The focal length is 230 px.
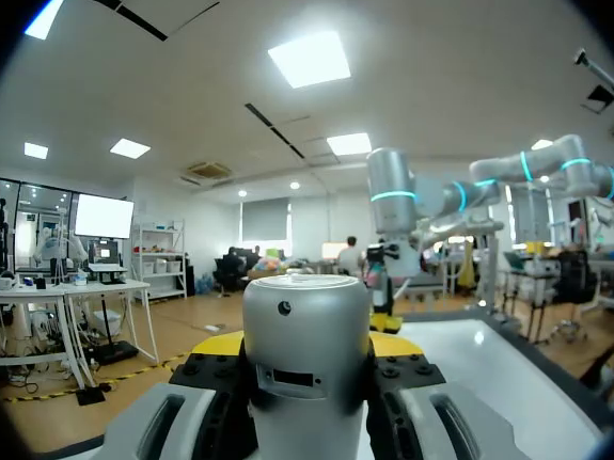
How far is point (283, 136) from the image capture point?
9.959 ft

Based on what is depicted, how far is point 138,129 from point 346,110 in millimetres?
2791

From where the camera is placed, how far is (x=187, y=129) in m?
2.56

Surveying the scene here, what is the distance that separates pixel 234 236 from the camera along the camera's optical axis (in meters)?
5.96

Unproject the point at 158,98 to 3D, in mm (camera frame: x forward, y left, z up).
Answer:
(1795, 1650, 1472)

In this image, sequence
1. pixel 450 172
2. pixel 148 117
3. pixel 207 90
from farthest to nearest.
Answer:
pixel 450 172 > pixel 148 117 > pixel 207 90

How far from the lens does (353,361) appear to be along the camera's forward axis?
0.233 ft

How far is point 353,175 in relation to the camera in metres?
4.38

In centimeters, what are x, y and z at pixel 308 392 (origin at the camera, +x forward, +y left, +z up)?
(6.5, 0.0, -5.8)

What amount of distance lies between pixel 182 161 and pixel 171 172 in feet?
2.04

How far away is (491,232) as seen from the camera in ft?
5.18

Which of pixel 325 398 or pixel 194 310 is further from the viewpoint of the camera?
pixel 194 310

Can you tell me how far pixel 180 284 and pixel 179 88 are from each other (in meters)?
4.07

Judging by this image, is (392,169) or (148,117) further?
(148,117)

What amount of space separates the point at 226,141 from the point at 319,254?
3177 millimetres

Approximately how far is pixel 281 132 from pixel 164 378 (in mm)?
3140

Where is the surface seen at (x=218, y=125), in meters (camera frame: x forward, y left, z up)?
(2.580, 1.161, 1.375)

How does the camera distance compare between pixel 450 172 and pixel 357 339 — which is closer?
pixel 357 339

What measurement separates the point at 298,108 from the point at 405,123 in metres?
1.42

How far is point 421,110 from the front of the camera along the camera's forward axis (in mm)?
2237

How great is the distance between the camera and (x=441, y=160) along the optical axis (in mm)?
3472

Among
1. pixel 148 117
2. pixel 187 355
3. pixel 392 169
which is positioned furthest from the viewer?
pixel 148 117

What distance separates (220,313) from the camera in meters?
3.32
